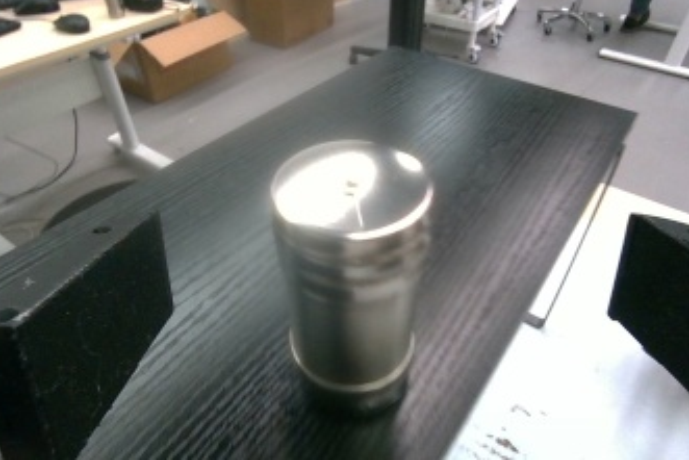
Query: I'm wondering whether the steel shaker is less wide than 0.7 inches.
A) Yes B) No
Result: B) No
